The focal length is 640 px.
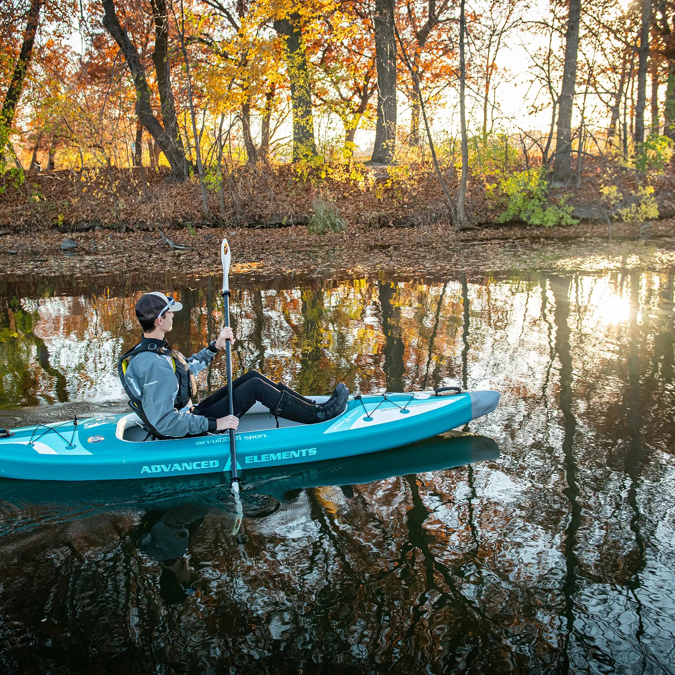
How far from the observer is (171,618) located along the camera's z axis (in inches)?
114

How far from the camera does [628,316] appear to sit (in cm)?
794

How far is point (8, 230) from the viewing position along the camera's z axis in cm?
1791

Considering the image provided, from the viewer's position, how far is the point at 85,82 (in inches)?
683

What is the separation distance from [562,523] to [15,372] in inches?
218

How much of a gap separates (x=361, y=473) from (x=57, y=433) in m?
2.11

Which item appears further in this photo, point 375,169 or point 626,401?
point 375,169

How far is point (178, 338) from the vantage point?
305 inches

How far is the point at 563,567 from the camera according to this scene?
10.4 feet

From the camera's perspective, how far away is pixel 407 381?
5957 millimetres

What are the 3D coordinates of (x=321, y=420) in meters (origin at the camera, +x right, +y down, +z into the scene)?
(-0.12, 0.60, 4.61)

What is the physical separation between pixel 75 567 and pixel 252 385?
1624 millimetres

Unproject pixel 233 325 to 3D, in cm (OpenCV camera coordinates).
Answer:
(-135, -15, 826)

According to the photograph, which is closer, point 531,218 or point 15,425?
point 15,425

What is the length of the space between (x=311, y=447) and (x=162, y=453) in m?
1.00

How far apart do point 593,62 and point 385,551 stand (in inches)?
694

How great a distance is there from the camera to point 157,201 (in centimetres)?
1789

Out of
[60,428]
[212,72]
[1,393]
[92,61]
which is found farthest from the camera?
[92,61]

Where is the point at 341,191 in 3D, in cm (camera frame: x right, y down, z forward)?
(11, -422, 1852)

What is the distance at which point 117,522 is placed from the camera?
3.85 meters

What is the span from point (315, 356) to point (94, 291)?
5.70 metres

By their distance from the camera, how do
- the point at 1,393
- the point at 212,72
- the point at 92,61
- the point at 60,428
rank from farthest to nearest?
the point at 92,61, the point at 212,72, the point at 1,393, the point at 60,428
